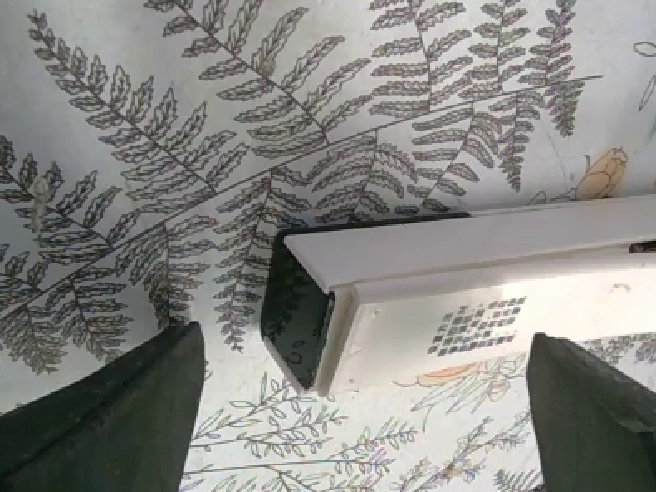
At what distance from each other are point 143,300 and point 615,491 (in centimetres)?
9.3

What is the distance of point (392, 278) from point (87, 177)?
0.060 metres

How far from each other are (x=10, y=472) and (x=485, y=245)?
113mm

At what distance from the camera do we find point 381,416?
0.207 metres

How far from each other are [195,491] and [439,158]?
10.4cm

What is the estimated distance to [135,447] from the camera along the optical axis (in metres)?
0.112

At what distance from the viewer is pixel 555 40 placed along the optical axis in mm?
160

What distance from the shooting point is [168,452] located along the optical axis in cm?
13.0

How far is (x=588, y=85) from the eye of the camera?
17.4 cm

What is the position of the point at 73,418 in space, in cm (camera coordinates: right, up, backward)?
(-3.4, -2.3, -9.7)

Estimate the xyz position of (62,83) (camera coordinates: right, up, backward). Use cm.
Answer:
(-4.1, 2.5, -11.4)

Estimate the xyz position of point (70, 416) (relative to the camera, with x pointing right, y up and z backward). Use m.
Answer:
(-0.034, -0.023, -0.097)

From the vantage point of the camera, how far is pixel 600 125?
0.184m

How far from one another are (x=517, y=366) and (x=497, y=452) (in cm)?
4.6

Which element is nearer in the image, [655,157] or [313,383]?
[313,383]

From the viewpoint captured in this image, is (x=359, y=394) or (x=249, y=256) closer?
(x=249, y=256)

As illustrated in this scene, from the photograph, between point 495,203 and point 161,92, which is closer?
point 161,92

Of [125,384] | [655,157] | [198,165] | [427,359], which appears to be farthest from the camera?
[655,157]

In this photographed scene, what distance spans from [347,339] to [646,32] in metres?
0.110

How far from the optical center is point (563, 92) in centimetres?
17.0

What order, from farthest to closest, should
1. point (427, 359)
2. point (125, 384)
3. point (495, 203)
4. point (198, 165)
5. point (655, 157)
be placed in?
point (655, 157) → point (495, 203) → point (427, 359) → point (198, 165) → point (125, 384)

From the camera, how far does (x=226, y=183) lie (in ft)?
0.454

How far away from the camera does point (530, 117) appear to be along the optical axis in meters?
0.170
